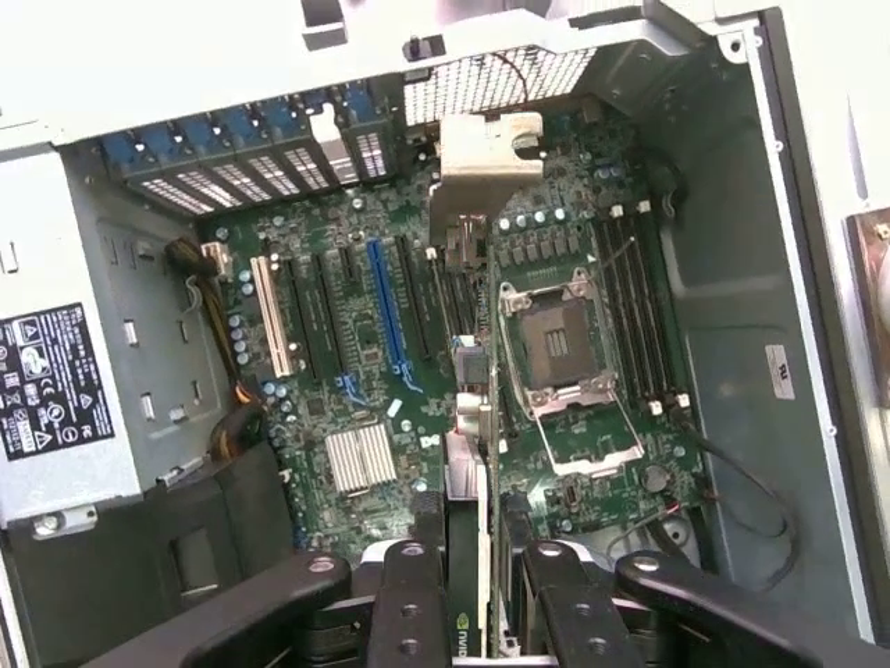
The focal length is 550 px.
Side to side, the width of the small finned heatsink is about 42 mm.
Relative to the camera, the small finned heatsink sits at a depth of 392 mm.
